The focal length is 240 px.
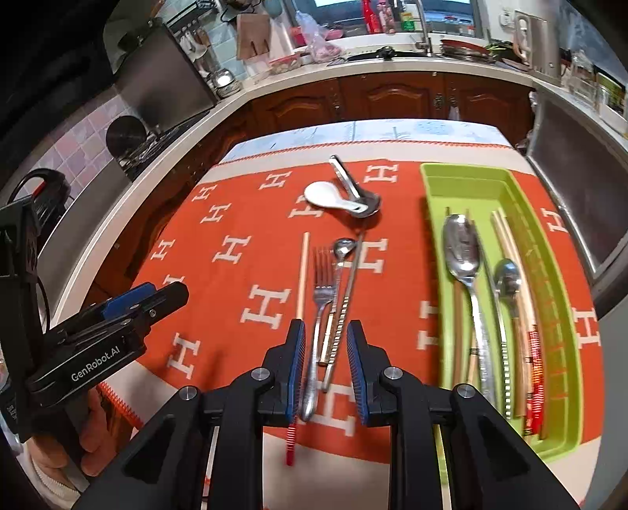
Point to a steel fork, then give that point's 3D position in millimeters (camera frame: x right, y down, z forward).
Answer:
[322,290], at (-2, 20, 233)

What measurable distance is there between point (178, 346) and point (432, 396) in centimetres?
26.9

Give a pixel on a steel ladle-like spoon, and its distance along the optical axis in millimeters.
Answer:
[355, 188], 296 millimeters

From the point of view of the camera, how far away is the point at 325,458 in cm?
14.4

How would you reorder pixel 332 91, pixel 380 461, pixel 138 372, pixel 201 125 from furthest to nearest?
pixel 332 91
pixel 201 125
pixel 138 372
pixel 380 461

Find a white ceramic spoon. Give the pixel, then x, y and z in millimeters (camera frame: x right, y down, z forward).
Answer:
[327,196], at (4, -93, 302)

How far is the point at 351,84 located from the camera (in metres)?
0.64

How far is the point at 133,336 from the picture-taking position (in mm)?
95

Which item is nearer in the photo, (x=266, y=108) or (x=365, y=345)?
(x=365, y=345)

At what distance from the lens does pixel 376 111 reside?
0.71 meters

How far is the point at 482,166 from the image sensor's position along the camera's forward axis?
0.731 feet

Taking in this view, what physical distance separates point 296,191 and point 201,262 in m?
0.17

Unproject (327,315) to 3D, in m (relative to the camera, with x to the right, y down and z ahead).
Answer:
(0.003, 0.041, 0.217)

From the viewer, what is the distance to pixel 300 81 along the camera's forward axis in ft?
2.14

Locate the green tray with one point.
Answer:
(432, 184)

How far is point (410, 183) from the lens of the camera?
29.5cm

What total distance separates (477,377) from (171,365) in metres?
0.31

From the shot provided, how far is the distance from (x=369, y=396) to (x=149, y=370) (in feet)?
0.96

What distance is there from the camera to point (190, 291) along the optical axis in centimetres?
28.1

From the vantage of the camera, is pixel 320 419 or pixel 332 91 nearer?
pixel 320 419

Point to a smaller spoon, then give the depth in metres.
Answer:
(508,279), 0.171 metres

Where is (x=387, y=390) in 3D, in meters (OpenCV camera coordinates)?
(0.022, 0.041, 0.074)

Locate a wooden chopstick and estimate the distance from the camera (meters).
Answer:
[302,275], 0.251 meters
